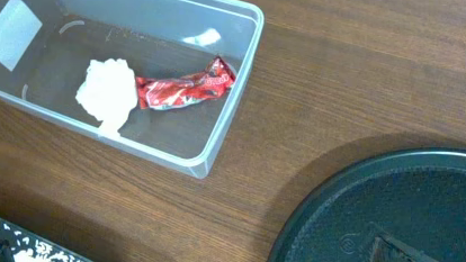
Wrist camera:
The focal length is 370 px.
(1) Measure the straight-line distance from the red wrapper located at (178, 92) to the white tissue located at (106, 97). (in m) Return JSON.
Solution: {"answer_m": 0.089}
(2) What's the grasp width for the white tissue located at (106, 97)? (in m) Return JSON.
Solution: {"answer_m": 0.075}
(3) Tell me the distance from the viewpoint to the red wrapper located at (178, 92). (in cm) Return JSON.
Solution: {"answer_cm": 43.0}
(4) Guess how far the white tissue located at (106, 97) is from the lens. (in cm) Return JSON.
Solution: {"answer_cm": 44.4}
